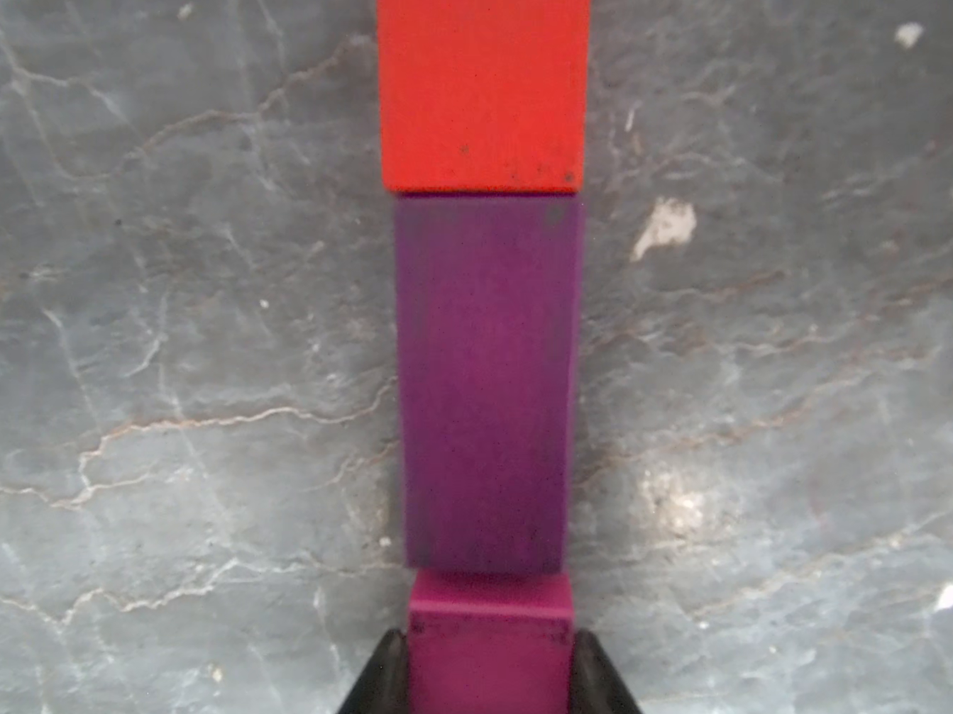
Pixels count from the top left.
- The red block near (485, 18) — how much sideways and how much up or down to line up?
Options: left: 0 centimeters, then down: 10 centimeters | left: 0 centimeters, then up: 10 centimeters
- left: 0 centimeters, then up: 10 centimeters
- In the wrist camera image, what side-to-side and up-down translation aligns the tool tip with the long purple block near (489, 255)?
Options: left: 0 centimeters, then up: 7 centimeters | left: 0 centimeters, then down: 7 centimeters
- left: 0 centimeters, then up: 7 centimeters
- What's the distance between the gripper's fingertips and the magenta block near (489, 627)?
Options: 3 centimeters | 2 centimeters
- 2 centimeters
